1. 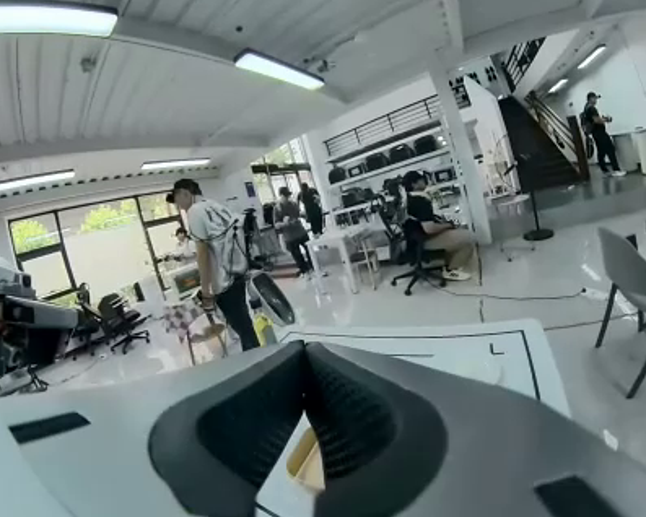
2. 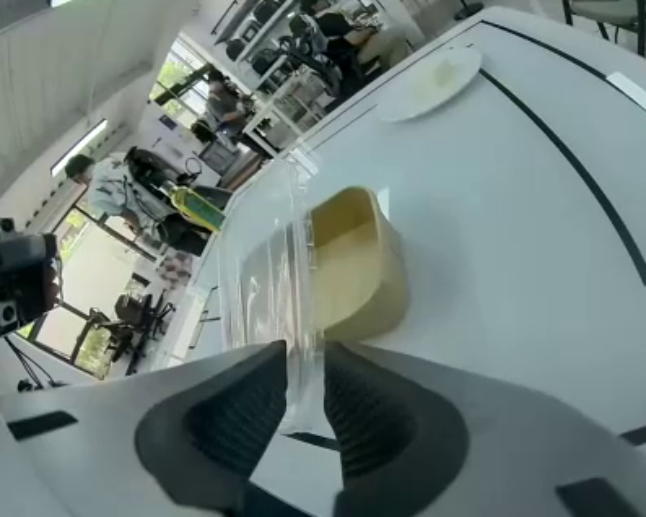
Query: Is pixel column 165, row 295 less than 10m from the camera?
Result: Yes
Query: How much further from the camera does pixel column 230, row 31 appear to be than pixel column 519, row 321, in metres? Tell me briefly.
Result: I'd say 2.23m.
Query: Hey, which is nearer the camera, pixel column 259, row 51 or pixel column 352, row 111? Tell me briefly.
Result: It's pixel column 352, row 111.
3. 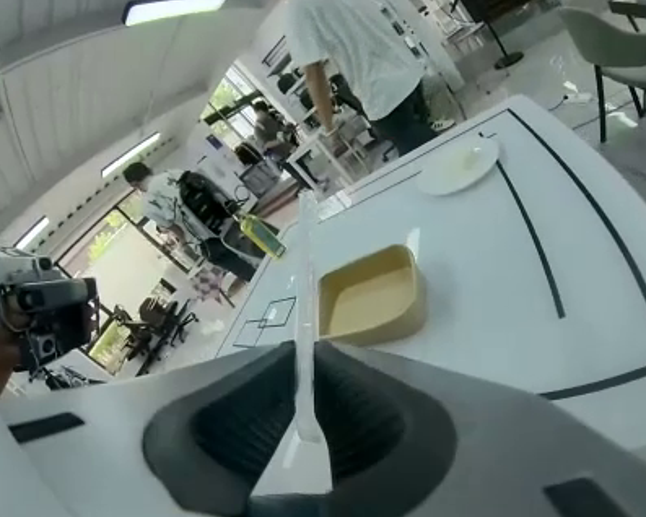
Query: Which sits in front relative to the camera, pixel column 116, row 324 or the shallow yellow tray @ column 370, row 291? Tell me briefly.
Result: That would be the shallow yellow tray @ column 370, row 291.
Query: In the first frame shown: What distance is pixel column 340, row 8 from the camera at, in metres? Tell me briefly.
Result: Around 1.61m.
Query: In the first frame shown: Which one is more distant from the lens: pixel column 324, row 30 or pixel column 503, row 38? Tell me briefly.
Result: Pixel column 503, row 38 is farther.
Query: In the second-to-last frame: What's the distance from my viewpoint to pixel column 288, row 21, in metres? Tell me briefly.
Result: Looks like 2.31m.
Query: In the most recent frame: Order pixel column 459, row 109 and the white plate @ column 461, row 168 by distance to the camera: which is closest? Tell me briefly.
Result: Closer: the white plate @ column 461, row 168
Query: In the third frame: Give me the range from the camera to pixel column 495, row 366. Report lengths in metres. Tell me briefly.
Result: Roughly 0.20m from the viewpoint.
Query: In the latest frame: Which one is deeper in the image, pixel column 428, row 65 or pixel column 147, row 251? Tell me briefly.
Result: Pixel column 147, row 251 is the farther one.
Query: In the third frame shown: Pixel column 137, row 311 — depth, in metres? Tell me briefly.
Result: It's roughly 4.05m from the lens.
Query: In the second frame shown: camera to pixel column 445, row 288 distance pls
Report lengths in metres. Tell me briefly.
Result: Roughly 0.16m from the viewpoint.
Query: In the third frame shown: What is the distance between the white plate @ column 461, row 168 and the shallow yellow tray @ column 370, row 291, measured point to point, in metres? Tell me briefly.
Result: Approximately 0.27m.
